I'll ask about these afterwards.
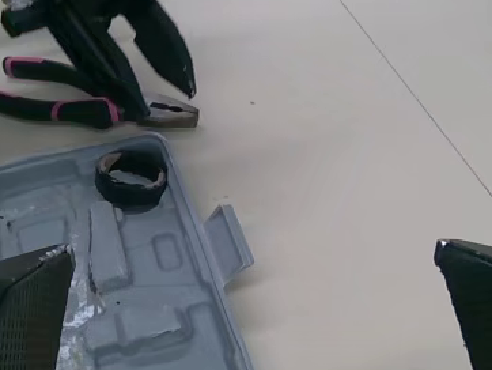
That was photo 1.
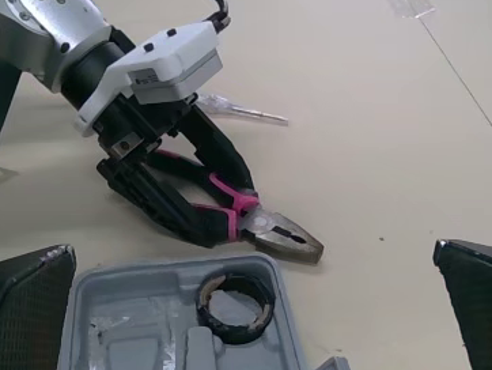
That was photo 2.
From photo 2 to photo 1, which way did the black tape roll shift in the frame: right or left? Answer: Left.
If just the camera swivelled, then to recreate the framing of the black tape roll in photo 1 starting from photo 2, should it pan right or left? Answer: Right.
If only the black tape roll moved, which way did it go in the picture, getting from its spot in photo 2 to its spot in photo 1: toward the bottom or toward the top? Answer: Toward the top.
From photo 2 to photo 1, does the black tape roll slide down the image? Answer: No.
